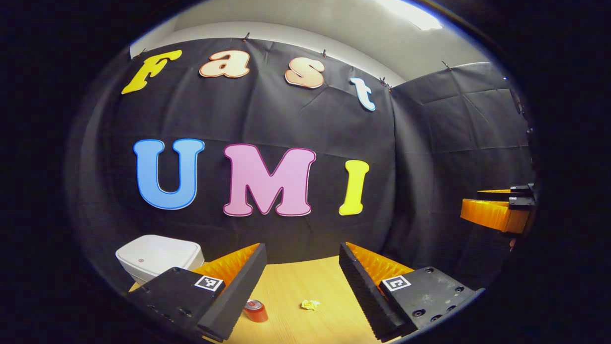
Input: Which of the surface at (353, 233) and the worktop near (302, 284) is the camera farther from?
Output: The surface at (353, 233)
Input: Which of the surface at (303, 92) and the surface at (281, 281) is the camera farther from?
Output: The surface at (303, 92)
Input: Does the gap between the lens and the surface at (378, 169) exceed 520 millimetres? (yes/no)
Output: Yes
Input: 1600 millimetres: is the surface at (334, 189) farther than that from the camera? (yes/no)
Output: No
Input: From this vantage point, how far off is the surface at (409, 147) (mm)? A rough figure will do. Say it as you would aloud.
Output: Seven hundred forty-five millimetres
